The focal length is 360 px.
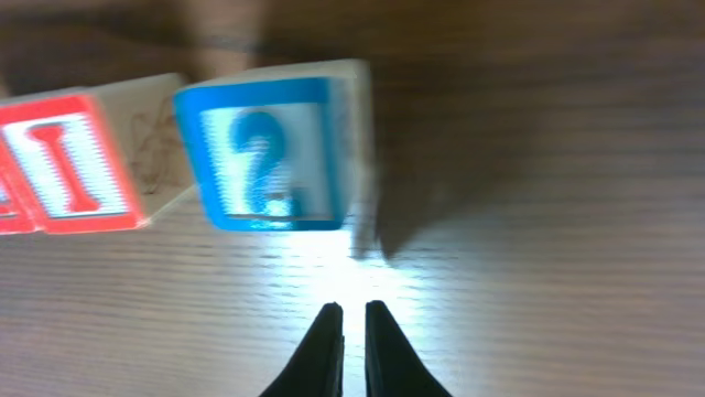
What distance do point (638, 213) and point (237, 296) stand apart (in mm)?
120

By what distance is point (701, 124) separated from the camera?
78 millimetres

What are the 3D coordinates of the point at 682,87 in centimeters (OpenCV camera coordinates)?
(7.1, -2.3, 7.5)

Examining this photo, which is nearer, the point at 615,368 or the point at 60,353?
the point at 615,368

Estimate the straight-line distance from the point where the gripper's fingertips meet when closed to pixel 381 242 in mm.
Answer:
26

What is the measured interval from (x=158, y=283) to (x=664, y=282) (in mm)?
157

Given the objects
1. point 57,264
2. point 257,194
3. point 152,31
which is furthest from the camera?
point 57,264

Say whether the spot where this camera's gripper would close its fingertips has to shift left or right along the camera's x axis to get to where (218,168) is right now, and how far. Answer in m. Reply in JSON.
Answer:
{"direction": "left", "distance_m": 0.025}

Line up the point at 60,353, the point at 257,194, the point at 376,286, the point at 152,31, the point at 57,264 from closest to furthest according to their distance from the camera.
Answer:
the point at 257,194 < the point at 152,31 < the point at 376,286 < the point at 57,264 < the point at 60,353

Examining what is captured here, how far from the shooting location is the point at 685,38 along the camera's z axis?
7.2cm

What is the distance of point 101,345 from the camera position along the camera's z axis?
5.92 inches

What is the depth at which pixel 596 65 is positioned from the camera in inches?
3.00

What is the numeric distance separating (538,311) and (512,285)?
0.49 inches

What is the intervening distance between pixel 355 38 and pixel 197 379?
147mm

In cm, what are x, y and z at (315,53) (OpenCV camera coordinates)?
(-0.8, -3.4, 8.5)

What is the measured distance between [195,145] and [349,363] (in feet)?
0.320

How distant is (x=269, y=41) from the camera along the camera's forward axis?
0.086 metres

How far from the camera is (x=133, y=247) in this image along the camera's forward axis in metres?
0.122

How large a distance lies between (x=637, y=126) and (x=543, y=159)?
2.0 centimetres

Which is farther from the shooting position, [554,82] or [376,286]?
[376,286]

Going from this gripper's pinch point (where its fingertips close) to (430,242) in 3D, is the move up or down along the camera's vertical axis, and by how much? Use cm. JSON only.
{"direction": "up", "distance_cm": 2.2}

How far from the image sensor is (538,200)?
91 millimetres

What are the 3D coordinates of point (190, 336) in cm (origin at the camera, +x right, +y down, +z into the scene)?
(-6.2, 5.4, 13.8)

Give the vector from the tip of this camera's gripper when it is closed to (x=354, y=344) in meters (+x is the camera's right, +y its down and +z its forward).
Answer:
(0.002, 0.016, 0.029)

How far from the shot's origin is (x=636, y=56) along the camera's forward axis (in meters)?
0.074

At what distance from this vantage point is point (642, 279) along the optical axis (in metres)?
0.095

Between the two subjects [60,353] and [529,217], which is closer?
[529,217]
